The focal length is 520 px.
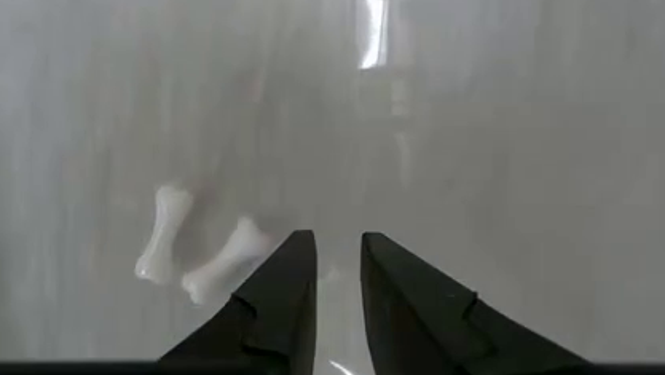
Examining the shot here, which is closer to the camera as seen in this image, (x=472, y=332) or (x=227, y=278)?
(x=472, y=332)

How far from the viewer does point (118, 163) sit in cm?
12.5

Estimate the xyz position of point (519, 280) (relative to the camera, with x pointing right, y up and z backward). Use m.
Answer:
(0.049, -0.024, -0.141)

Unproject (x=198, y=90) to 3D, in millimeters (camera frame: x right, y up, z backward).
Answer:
(-33, 24, -123)

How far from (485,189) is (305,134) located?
0.048 m

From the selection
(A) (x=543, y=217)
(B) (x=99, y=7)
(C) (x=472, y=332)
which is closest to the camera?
(C) (x=472, y=332)

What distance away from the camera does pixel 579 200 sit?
0.138m

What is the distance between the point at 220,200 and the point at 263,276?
2.02 inches

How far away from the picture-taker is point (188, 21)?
0.120 meters

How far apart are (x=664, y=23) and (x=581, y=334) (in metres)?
0.083

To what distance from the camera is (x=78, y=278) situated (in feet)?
0.426

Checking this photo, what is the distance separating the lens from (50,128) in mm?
122

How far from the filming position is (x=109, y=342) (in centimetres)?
13.4

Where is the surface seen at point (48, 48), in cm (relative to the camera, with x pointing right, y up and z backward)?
(-6.9, 3.3, -11.8)

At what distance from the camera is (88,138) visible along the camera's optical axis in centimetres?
12.3

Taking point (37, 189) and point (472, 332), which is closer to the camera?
point (472, 332)

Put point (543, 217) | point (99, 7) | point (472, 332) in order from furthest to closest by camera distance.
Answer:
point (543, 217) > point (99, 7) > point (472, 332)

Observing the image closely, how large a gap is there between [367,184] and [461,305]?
61 mm

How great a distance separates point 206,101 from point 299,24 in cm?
2.9

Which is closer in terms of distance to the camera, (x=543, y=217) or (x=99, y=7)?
(x=99, y=7)

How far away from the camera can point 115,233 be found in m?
0.128

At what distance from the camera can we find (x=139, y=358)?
0.136 meters

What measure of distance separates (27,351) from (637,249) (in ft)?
0.537
